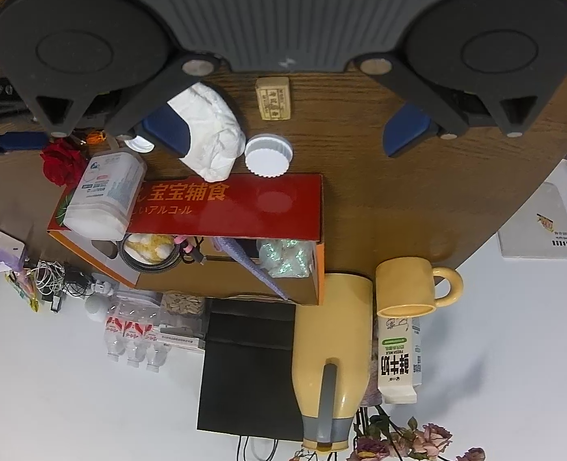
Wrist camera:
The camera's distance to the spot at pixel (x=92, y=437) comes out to 575 mm.
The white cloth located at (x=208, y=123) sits 209 mm from the camera.
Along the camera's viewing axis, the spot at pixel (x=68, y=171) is 255 mm out.
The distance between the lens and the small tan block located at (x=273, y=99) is 191 mm.
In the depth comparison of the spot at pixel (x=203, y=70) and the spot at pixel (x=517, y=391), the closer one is the spot at pixel (x=203, y=70).
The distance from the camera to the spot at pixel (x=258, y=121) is 227 mm.
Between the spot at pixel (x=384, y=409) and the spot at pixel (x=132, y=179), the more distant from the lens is the spot at pixel (x=384, y=409).
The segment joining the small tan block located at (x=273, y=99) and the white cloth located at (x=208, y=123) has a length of 52 mm.
